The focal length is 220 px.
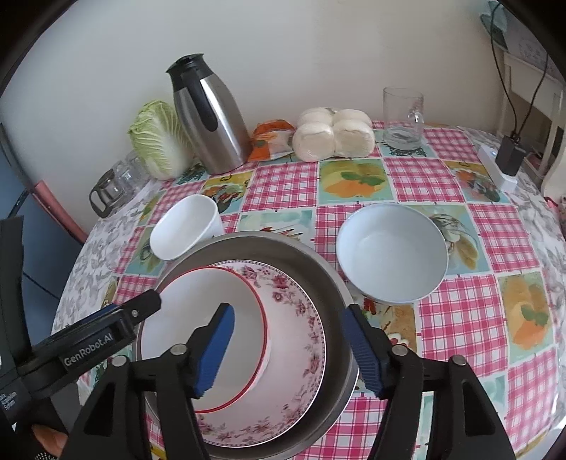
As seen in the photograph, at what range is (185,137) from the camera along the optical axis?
1.455 ft

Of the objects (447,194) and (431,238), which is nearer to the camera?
(431,238)

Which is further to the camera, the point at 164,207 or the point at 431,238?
the point at 164,207

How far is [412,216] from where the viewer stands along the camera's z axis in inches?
8.13

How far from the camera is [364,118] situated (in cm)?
32.9

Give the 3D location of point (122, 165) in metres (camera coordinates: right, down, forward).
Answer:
(-0.521, -0.269, 0.508)

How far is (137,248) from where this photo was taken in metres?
0.376

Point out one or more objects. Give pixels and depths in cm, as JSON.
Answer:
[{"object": "red-rimmed bowl", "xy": [198, 301], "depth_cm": 18.0}, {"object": "floral bowl", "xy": [301, 318], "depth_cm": 18.3}]

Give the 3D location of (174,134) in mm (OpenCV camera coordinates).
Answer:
(-262, -270, 408)

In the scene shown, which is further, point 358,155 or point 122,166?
point 122,166

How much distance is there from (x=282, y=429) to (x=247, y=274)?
0.149m

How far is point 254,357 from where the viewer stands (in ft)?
0.603

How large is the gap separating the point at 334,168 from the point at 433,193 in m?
0.173

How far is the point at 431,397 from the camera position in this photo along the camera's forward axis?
0.460 ft

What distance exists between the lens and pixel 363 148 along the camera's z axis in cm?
33.6

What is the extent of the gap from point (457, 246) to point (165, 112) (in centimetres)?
60.5

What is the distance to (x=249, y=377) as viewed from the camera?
0.573 feet

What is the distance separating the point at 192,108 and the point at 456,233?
49.0 centimetres
